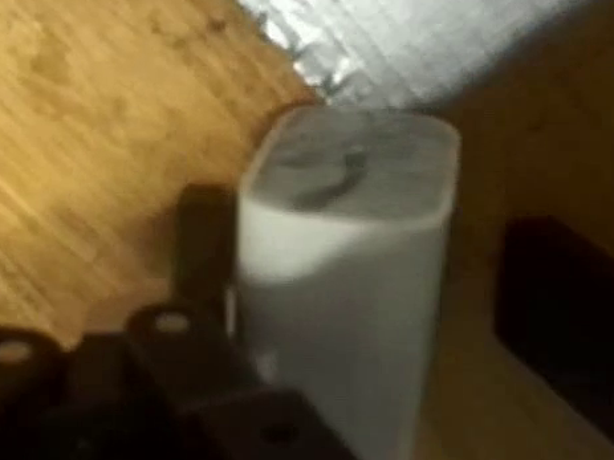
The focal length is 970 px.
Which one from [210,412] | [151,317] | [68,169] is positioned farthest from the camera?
[68,169]

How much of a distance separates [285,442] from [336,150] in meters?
0.06

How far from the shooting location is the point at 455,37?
15.1 centimetres

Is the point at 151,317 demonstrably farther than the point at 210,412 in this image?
Yes

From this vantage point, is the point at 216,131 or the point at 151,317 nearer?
the point at 151,317

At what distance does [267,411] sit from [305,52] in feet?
0.25

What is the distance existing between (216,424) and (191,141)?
0.258 ft

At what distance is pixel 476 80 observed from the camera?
0.505 ft

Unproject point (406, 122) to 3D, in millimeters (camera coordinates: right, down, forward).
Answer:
(15, -17, 153)

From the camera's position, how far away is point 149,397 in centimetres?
11.0

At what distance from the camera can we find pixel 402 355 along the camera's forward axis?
0.14 metres

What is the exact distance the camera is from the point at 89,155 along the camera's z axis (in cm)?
16.8

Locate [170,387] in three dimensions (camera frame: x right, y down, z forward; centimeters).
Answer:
(-1.5, 1.7, 10.5)

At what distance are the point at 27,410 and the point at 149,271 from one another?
0.07 metres

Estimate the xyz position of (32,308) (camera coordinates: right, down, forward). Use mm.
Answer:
(-53, 15, 183)

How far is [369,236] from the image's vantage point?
0.13m

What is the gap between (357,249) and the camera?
12.8cm

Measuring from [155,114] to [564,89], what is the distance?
65 millimetres

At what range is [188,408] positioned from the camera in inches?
3.88

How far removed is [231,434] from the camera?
9.3 cm

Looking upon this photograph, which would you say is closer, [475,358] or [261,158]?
[261,158]

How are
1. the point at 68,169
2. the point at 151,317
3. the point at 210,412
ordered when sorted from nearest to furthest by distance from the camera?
the point at 210,412 < the point at 151,317 < the point at 68,169

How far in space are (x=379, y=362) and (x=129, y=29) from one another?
0.223ft
